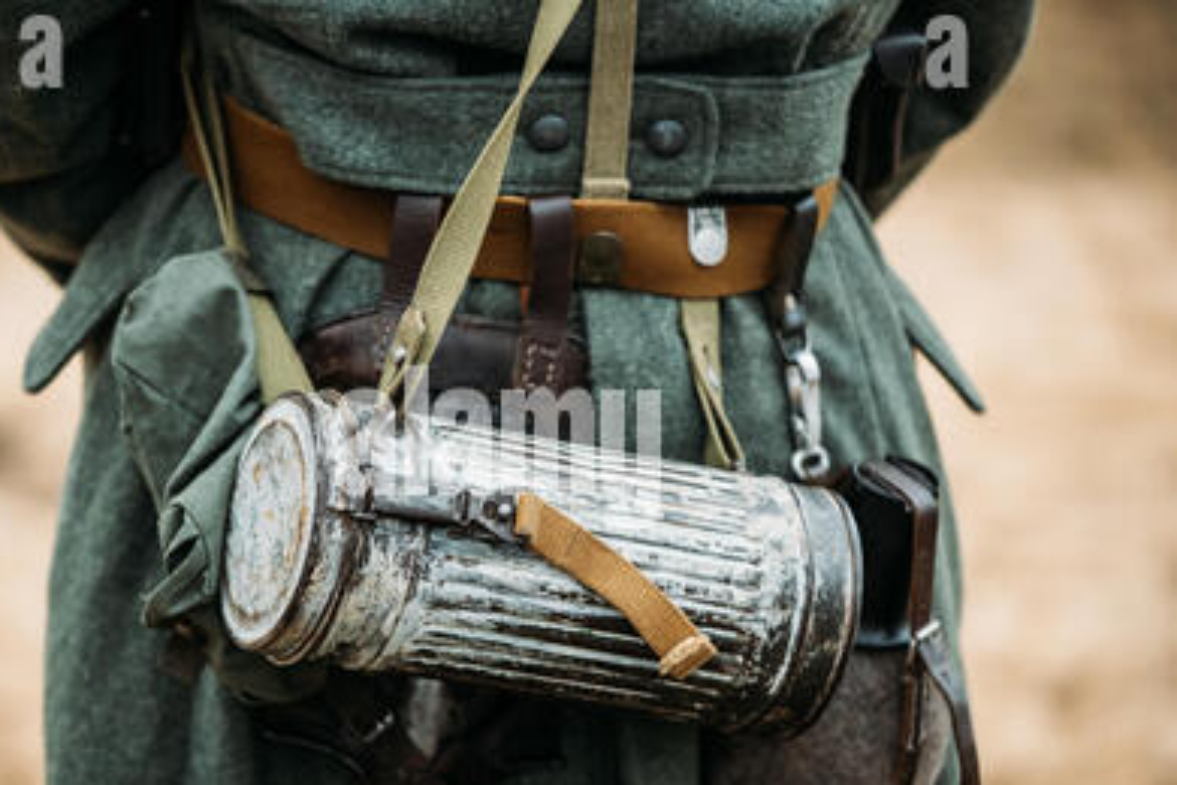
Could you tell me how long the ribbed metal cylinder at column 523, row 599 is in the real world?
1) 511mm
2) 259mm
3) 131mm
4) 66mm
2)
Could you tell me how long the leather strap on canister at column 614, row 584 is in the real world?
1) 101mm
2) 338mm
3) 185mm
1)
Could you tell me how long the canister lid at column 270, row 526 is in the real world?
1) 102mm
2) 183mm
1)
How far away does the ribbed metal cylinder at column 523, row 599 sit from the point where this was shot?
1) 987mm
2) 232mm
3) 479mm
1)
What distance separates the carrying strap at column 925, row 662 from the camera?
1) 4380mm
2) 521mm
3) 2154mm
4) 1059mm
4)
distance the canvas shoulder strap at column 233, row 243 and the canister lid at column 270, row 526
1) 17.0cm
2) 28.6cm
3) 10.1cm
1)
